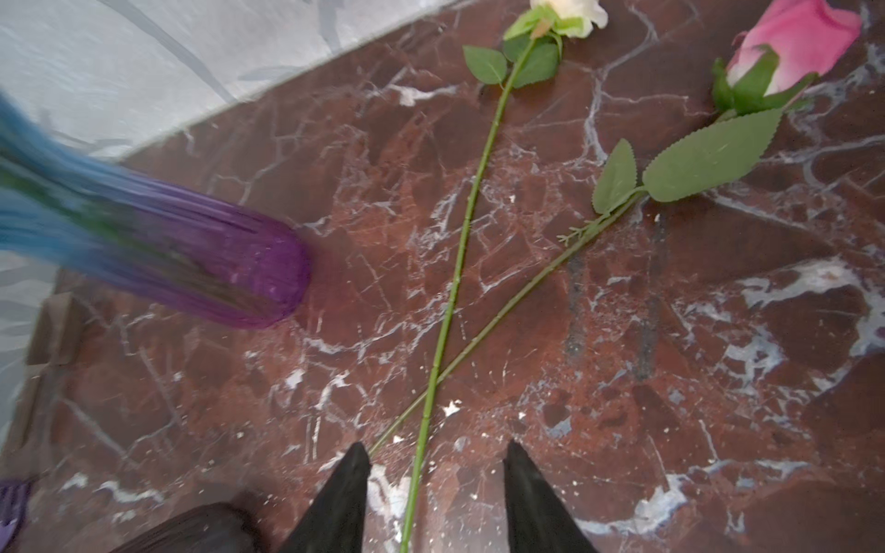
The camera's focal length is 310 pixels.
**Question:** If we drive the gripper forward 30 centimetres, do the fingertips stop short of the point where they'd be even with the blue-purple vase seen at <202, 258>? Reply YES or NO.
**Answer:** NO

**Question:** Toward the blue-purple vase seen at <202, 258>, how far does the pink rose seen at <796, 41> need to go in each camera direction: left/right, up/down, forward/back? Give it in centimeters. Positive means right and up and forward.
**Answer:** -37.9, -11.0, +6.2

